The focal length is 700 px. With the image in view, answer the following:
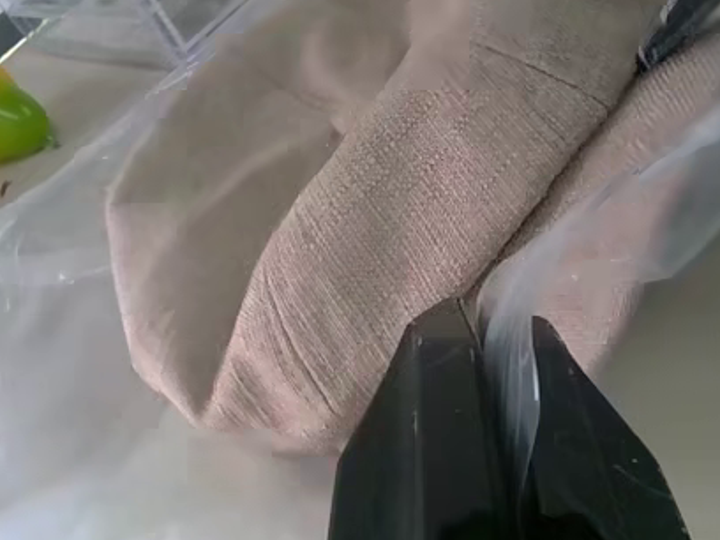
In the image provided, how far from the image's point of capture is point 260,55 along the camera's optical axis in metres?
0.24

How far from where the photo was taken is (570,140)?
5.03 inches

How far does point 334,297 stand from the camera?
5.00 inches

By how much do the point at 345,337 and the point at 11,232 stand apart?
0.24 m

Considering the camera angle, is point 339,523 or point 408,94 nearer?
point 339,523

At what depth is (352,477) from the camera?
65 mm

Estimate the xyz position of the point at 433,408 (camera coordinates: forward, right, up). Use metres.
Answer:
(0.068, 0.007, -0.014)

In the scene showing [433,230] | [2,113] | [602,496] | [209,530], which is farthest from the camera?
[2,113]

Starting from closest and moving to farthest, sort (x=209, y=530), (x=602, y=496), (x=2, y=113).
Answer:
1. (x=602, y=496)
2. (x=209, y=530)
3. (x=2, y=113)

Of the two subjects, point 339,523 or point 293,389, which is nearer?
point 339,523

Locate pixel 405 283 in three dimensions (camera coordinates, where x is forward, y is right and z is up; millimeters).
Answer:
(123, 8, -2)

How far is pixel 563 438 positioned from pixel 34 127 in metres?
0.38

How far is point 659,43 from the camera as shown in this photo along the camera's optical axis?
13.3 cm

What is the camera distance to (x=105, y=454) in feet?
0.69

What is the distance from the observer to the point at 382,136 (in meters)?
0.14

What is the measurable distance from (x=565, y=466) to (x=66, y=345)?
0.22m

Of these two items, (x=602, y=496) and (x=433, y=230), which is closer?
(x=602, y=496)

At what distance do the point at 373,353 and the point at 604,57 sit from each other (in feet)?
0.24

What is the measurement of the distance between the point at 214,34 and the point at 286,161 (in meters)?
0.22

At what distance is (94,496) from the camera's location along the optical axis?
7.98 inches

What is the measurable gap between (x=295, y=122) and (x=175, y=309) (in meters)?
0.08

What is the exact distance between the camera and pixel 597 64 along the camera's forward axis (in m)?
0.13

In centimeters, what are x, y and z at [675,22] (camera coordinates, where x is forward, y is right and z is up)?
(13.2, 6.1, 4.9)
